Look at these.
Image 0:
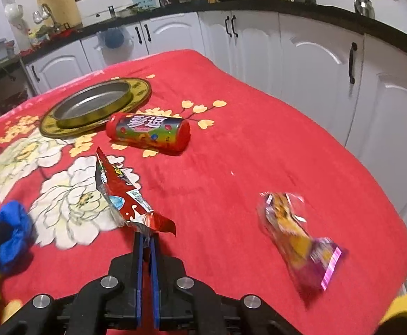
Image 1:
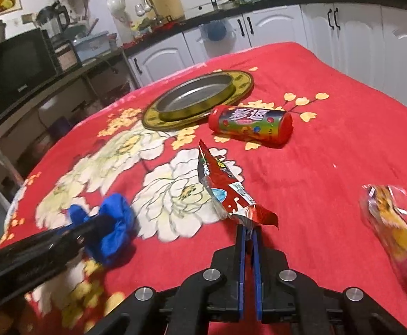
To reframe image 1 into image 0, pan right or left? right
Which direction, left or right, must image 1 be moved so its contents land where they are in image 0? left
